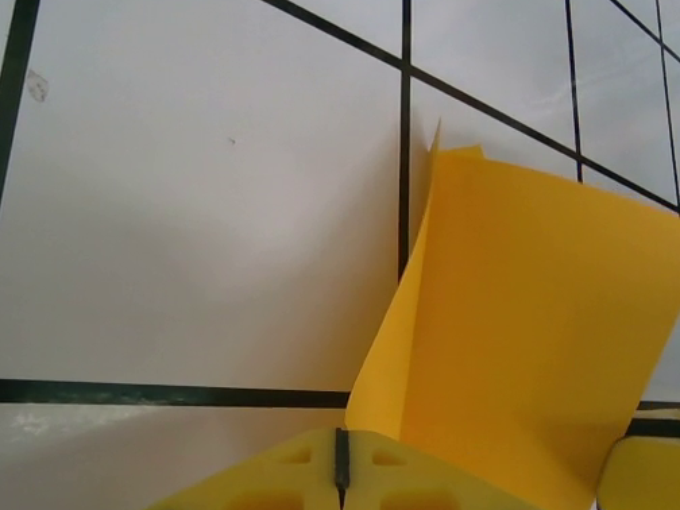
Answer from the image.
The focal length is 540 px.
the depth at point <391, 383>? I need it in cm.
Estimated at 13.3cm.
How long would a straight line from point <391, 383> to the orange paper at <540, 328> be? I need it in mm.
About 38mm apart.
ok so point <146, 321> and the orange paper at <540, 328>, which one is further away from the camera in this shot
It would be the orange paper at <540, 328>.
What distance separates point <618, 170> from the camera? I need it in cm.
Roughly 24.5cm from the viewpoint.
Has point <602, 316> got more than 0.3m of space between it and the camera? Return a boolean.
false
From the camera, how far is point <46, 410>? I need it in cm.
Estimated at 9.2cm.
